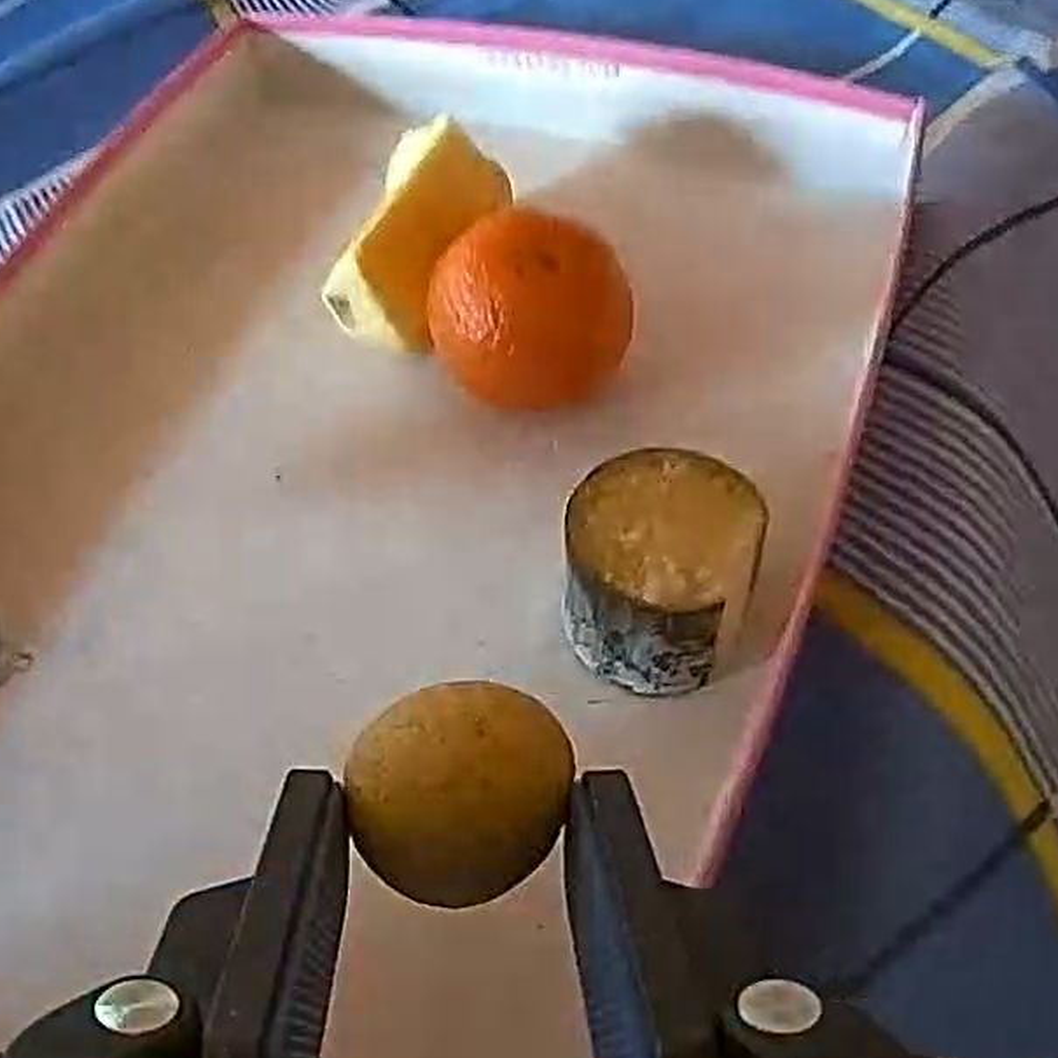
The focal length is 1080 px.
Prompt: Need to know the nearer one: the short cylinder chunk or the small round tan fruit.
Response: the small round tan fruit

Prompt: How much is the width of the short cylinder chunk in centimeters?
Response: about 3.0 cm

